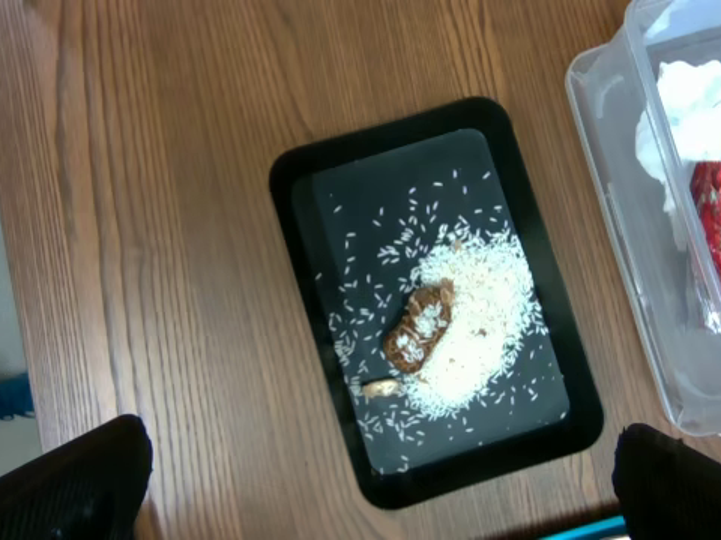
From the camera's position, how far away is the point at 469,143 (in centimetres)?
39.6

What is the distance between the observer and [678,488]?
0.074 meters

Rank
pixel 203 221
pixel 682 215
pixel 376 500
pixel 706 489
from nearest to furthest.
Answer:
1. pixel 706 489
2. pixel 682 215
3. pixel 376 500
4. pixel 203 221

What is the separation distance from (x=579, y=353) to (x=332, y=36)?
32.5 centimetres

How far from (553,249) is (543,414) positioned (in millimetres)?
133

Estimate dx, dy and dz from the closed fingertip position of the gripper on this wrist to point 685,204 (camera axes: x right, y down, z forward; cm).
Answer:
(19.9, -7.5, 19.7)

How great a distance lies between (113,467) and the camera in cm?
8.5

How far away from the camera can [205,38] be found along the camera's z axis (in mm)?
412

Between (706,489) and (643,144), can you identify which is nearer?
(706,489)

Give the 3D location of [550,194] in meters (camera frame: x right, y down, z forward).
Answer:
(0.156, -0.062, 0.393)

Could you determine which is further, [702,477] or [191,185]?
[191,185]

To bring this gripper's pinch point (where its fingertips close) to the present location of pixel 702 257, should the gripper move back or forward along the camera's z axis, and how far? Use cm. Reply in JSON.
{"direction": "forward", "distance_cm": 19.2}

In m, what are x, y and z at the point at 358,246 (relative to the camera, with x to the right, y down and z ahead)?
(-0.001, -0.019, 0.394)

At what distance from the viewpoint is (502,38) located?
404 millimetres

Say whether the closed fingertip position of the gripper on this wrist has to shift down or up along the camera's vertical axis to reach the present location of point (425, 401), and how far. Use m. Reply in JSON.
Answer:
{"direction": "down", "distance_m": 0.070}

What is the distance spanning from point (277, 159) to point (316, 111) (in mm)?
61

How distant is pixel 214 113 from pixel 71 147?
120 mm

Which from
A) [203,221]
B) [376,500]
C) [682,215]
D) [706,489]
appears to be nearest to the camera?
[706,489]

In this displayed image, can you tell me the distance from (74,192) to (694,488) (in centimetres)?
45.0

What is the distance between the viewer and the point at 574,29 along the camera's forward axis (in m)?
0.402

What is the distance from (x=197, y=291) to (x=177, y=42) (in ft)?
0.683

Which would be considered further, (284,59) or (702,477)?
(284,59)

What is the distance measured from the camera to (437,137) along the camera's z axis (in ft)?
1.303

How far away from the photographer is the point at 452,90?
0.402m

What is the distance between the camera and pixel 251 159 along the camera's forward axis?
0.404 meters

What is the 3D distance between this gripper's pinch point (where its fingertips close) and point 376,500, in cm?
31.0

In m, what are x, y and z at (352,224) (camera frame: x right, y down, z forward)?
(-0.006, -0.037, 0.395)
